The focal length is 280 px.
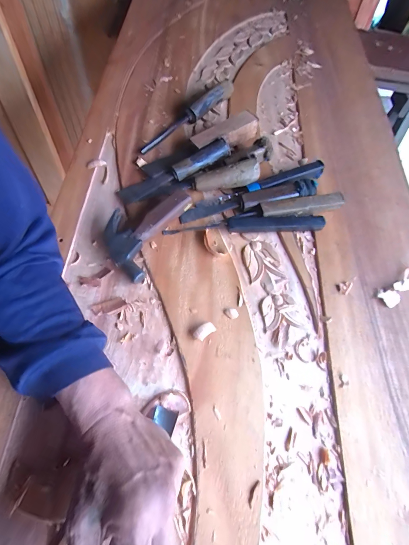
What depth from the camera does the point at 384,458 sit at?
12.27 inches

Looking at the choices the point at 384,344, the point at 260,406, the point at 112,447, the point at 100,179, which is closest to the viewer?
the point at 112,447

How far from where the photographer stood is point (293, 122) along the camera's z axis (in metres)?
0.547

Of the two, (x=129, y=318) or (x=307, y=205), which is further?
(x=307, y=205)

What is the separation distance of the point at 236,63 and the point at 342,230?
1.532 feet

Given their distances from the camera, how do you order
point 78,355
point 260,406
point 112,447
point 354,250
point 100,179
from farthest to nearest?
point 100,179
point 354,250
point 260,406
point 78,355
point 112,447

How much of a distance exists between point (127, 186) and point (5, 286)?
0.245 metres

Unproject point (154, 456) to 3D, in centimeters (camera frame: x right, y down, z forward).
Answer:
(-4.5, 16.5, 25.0)

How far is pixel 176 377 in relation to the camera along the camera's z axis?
339 mm

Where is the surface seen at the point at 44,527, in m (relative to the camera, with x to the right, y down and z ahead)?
(-0.155, 0.248, 0.272)

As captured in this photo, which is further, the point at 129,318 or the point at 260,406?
the point at 129,318

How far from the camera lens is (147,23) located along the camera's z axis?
65.4 cm

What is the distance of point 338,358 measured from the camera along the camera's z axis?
35.8 cm

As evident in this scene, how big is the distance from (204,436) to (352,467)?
16.5 centimetres

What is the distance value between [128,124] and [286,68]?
1.258 ft

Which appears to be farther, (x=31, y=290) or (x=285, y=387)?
(x=285, y=387)

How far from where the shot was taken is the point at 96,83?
103.5cm

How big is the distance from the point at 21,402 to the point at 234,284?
0.290m

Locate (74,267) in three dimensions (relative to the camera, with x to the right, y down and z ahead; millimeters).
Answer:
(-181, -6, 392)

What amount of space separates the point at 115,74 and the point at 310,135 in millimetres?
414

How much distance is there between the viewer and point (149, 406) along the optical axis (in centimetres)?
32.3

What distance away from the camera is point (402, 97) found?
805 millimetres

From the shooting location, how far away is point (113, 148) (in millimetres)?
496
